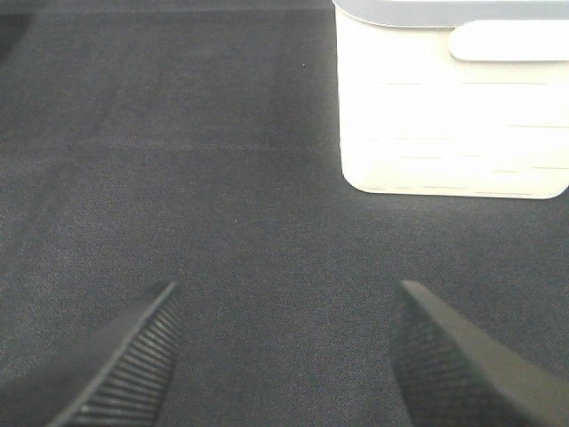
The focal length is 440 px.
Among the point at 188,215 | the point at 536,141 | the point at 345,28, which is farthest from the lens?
the point at 188,215

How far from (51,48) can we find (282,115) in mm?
359

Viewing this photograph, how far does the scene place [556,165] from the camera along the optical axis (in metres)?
0.380

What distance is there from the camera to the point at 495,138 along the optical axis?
363 mm

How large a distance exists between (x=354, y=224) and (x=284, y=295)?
0.316 feet

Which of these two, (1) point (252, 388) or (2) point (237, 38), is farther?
(2) point (237, 38)

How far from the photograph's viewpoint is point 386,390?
324 mm

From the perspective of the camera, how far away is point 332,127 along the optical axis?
0.497 metres

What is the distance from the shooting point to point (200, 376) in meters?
0.339

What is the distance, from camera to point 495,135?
360 millimetres

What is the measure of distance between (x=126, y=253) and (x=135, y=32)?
1.220 feet

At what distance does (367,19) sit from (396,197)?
185 millimetres

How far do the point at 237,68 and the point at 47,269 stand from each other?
0.325 metres

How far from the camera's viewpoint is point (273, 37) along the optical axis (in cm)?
61.0

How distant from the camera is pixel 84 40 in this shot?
0.633 metres

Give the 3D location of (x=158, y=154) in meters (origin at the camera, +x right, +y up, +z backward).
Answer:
(-0.137, 0.047, -0.486)

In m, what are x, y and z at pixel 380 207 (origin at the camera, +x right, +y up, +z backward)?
(0.091, -0.009, -0.426)

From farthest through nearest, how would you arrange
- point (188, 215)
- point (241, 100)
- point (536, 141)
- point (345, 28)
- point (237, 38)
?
point (237, 38), point (241, 100), point (188, 215), point (536, 141), point (345, 28)

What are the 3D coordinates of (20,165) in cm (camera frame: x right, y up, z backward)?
(-28.7, 3.5, -48.7)

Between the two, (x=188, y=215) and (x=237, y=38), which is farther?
(x=237, y=38)

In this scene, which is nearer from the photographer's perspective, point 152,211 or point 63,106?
point 152,211

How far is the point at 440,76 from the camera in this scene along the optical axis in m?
0.322

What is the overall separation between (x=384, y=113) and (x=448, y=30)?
78 millimetres
